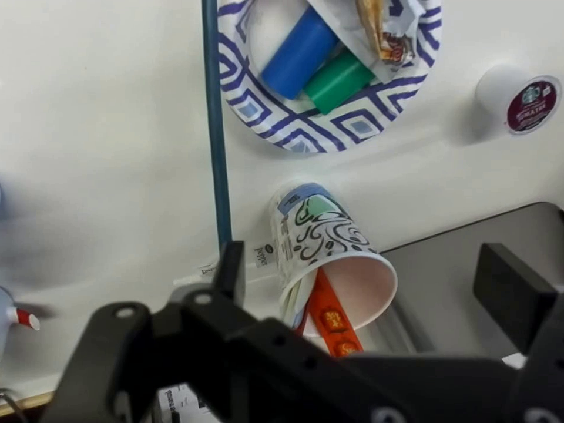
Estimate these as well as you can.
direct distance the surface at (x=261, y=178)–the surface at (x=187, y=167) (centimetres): 6.3
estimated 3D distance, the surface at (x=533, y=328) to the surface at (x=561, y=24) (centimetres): 31.7
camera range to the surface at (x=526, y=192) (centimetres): 45.4
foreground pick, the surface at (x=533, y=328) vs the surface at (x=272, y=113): surface at (x=533, y=328)
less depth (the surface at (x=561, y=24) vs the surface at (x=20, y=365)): surface at (x=561, y=24)
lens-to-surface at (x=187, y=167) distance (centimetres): 34.4
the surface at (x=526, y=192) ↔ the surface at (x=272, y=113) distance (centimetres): 30.3
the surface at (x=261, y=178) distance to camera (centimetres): 36.7
